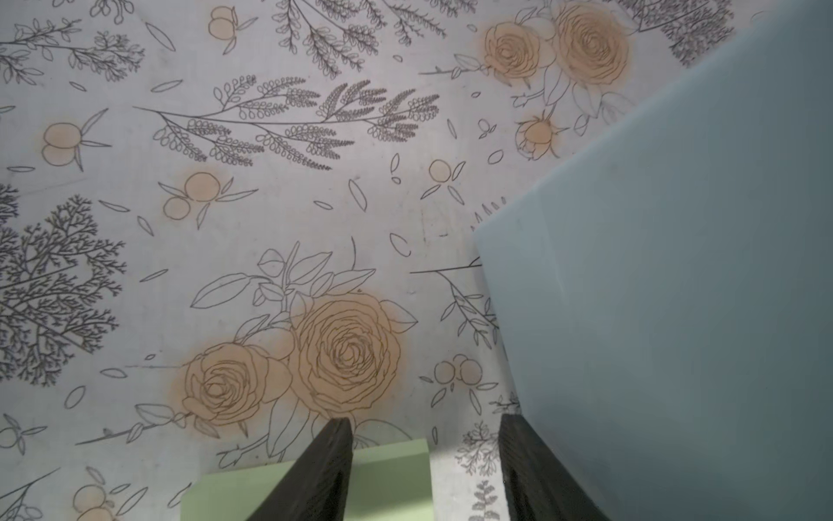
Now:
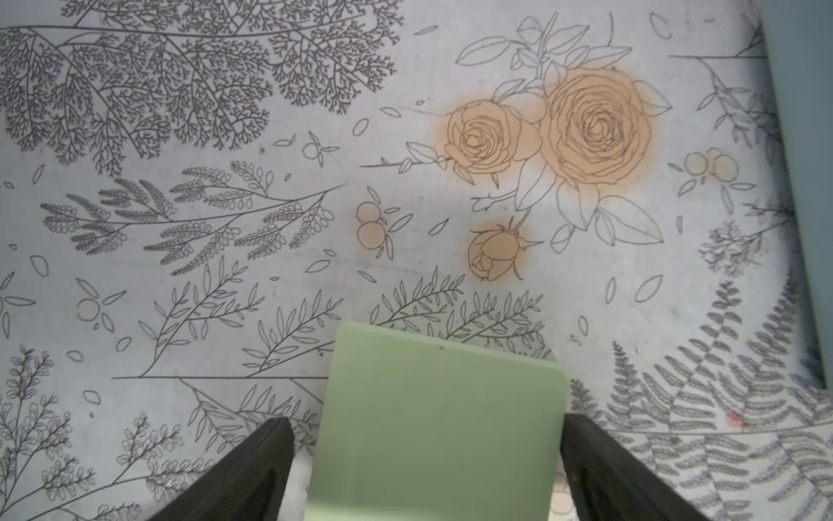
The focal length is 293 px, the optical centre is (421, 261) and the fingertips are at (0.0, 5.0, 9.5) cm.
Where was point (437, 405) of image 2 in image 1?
out of view
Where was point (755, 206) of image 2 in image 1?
[500, 402]
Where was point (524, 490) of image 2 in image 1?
out of view
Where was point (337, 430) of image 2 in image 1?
out of view
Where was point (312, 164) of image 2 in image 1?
[9, 453]
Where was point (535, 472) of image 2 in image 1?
out of view
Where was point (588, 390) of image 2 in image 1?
out of view
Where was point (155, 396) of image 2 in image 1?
out of view
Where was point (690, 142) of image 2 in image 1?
[437, 352]
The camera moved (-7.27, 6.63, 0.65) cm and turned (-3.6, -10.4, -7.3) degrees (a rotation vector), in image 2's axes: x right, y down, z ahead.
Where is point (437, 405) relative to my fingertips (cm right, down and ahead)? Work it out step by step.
Same point in image 1: out of view, so can't triangulate
Estimated depth ≈ 8.6 cm
Right of the camera ≈ 0.5 cm
Down from the camera ≈ 4.0 cm
Offset = (right, down, depth) - fingertips = (0.5, 4.0, 8.6) - (0.0, 5.0, 9.5) = (0.5, -1.0, -0.9) cm
If I closed now, would that point be between the fingertips? maybe
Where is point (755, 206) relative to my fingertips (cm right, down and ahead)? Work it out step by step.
Same point in image 1: (500, 402)
Lens distortion: small
Corrected for the turn = (500, 402) rotated by (3.6, 10.4, 7.3) degrees = (539, 400)
Disparity in x = 539 - 755 = -216 px
Pixels from centre = 539 - 421 = 118 px
Depth = (focal length · move right - pixels from centre · move ahead) / disparity = (293 · (-7.27) - 118 · 0.65) / (-216) = (-2130.11 - 76.7) / (-216) = -2206.81 / (-216) = 10.2 cm
Right of the camera = (x - centre x) · depth / focal length = (755 - 421) · 10.2 / 293 = 11.6 cm
Down from the camera = (y - centre y) · depth / focal length = (206 - 261) · 10.2 / 293 = -1.9 cm
Offset = (right, down, depth) - fingertips = (11.6, -1.9, 10.2) - (0.0, 5.0, 9.5) = (11.6, -6.9, 0.7) cm
If I closed now, would that point be between the fingertips? no
